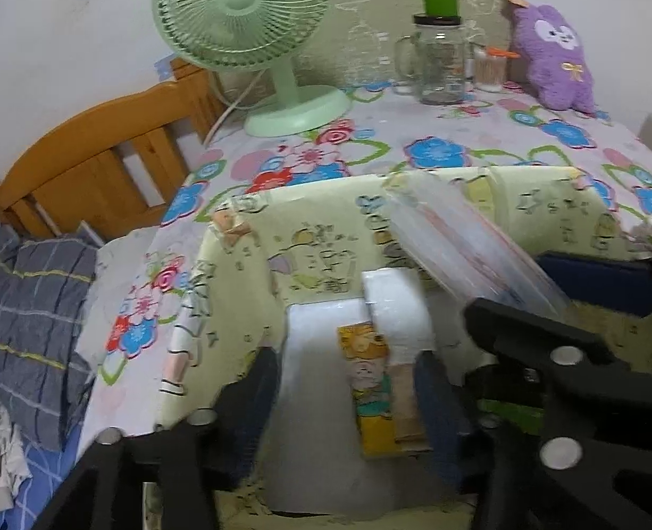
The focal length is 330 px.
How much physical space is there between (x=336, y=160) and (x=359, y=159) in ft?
0.087

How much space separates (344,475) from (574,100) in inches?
23.63

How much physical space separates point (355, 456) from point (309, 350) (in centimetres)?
7.2

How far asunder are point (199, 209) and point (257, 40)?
0.210 metres

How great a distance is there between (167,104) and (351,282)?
568mm

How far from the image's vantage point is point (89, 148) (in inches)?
22.80

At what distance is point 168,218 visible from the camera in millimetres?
355

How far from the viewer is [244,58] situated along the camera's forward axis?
32.9 cm

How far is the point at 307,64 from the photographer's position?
0.519m

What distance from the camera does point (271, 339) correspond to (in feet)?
0.605

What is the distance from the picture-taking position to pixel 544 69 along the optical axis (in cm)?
37.4

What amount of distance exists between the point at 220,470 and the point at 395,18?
628 mm

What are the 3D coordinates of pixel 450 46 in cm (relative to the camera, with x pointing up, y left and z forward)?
(31.2, -17.1, 36.3)

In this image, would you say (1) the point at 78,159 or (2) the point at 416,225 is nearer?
(2) the point at 416,225

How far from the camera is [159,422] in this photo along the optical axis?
0.293ft

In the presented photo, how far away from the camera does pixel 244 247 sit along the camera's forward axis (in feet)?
0.546

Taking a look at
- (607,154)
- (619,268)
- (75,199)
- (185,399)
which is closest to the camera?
(619,268)

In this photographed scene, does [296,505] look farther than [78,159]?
No

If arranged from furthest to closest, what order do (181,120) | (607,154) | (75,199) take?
(75,199) → (181,120) → (607,154)

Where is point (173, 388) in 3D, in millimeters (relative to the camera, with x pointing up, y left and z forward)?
(-42, 53, 99)

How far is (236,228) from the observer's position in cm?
16.1

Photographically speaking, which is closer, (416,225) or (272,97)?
(416,225)

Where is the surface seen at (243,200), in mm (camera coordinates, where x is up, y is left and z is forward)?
(32, 42, 160)
